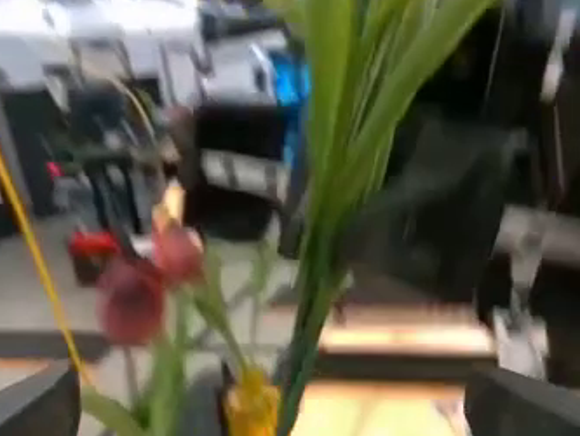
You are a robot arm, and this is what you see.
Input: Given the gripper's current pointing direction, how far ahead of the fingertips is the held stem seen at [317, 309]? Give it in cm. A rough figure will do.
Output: 5 centimetres.
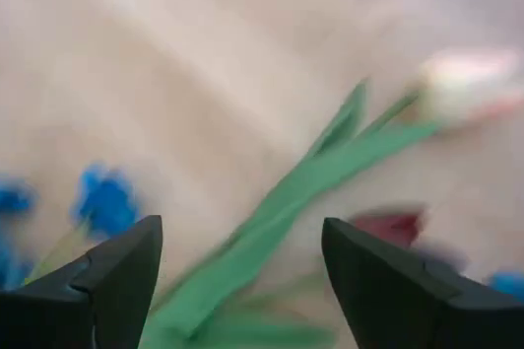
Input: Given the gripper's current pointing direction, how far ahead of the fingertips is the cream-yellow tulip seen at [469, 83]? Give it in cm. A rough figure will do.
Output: 6 centimetres.
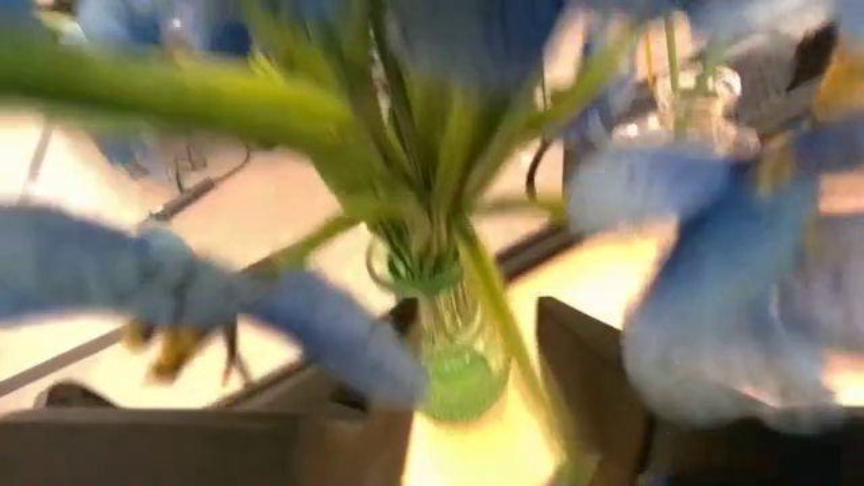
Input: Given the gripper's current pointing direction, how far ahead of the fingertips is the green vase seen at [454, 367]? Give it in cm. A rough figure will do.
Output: 10 centimetres.
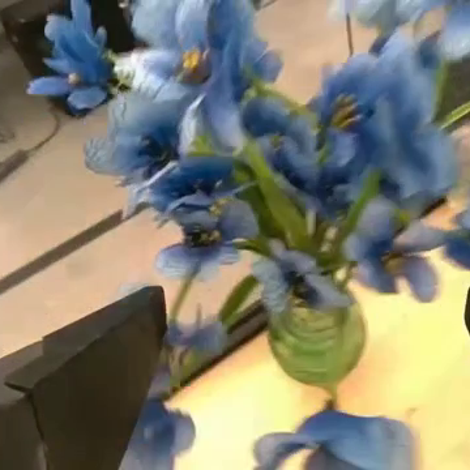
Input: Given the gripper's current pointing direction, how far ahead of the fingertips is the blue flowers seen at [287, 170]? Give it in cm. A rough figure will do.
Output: 9 centimetres.
